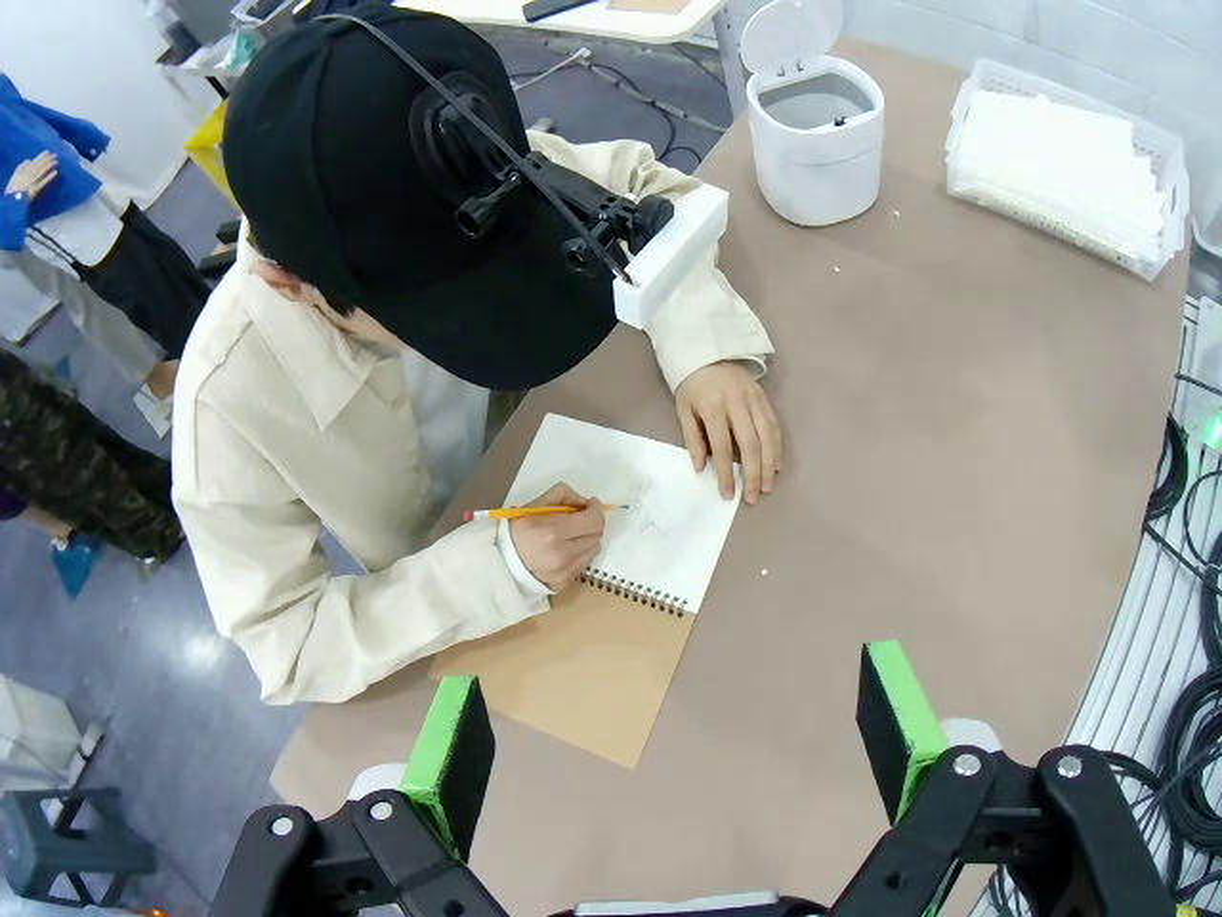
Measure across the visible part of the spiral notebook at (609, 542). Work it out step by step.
Physical size ≈ 27.9 cm
Edges: (530, 724), (654, 441)
Size in pixels = √((654 - 530)² + (724 - 441)²) = 309 px
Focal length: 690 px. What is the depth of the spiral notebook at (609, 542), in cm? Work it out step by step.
Depth = focal length × physical size / size in pixels = 690 × 27.9 / 309 = 62.3 cm
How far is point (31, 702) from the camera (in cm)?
148.5
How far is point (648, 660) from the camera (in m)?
0.563
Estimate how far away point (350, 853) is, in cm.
8.7
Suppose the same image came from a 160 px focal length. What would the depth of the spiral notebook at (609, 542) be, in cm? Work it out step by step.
Depth = focal length × physical size / size in pixels = 160 × 27.9 / 309 = 14.4 cm
